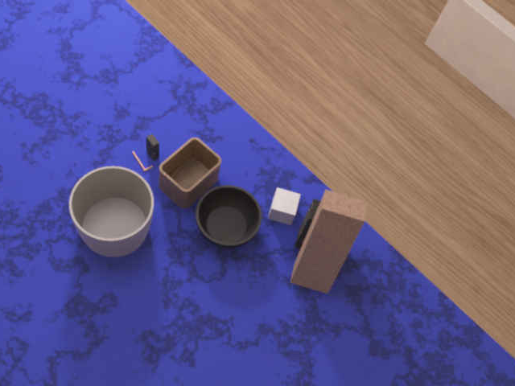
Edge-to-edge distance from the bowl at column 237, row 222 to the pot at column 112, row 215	2.8 in
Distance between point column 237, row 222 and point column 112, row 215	8.5 in
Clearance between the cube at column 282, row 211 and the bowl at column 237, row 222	0.8 in
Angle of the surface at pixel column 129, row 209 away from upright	90 deg
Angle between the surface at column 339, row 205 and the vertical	76 deg
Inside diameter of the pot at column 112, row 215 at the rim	4.8 in
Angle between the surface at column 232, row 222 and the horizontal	0 deg
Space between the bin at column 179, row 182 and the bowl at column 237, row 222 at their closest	0.6 in
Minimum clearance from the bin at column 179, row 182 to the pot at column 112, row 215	1.6 in
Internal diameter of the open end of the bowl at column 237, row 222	4.1 in
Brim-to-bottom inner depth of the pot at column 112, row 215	3.6 in
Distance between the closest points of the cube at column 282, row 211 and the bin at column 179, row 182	4.1 in
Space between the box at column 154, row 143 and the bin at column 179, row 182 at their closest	1.4 in
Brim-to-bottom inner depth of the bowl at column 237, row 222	1.7 in
